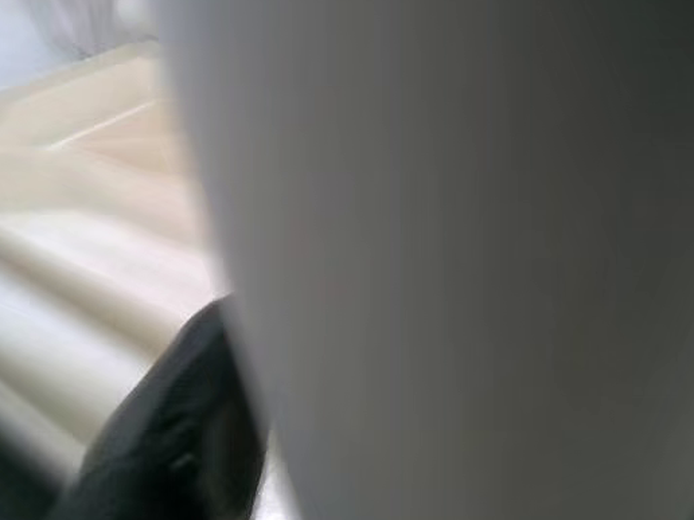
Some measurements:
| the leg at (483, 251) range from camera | 0.049 m |
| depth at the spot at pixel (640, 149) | 0.044 m |
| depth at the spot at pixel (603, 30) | 0.041 m |
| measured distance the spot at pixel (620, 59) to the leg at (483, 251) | 0.020 m |
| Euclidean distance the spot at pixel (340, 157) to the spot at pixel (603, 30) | 0.026 m |
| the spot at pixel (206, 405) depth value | 0.068 m |
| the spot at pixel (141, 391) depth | 0.070 m |
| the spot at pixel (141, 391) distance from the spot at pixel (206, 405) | 0.009 m |
